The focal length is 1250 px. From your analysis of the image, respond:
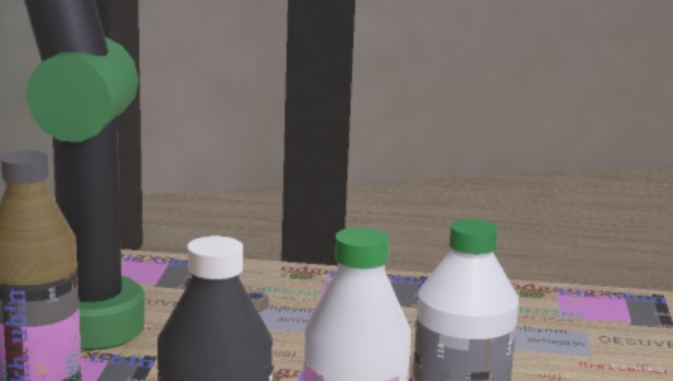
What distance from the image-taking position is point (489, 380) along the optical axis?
807mm

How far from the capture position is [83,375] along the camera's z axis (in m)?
0.92

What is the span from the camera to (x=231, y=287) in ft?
2.22

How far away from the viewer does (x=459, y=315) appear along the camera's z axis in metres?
0.79

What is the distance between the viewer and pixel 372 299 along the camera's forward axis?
0.69 meters

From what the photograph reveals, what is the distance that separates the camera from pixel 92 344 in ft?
3.14

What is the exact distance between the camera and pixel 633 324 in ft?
3.45

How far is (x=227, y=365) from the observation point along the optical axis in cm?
66.8

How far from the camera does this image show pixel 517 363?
0.97m
